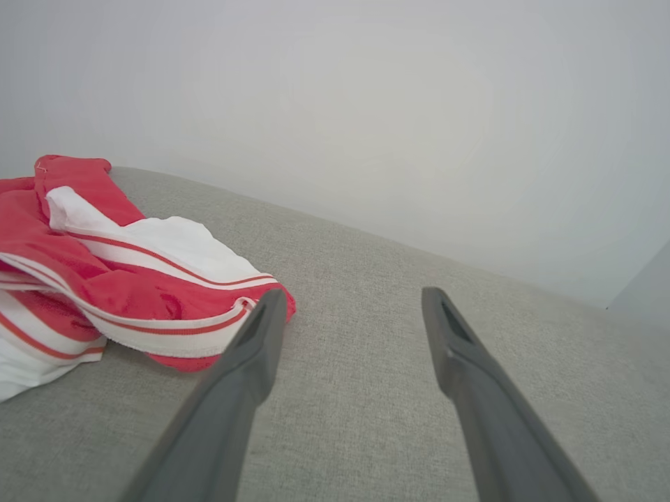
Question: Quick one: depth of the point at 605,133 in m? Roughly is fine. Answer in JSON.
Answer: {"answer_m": 0.54}

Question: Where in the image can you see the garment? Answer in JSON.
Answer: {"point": [88, 279]}

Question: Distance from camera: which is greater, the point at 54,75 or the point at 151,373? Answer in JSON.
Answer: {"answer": "point at 54,75"}

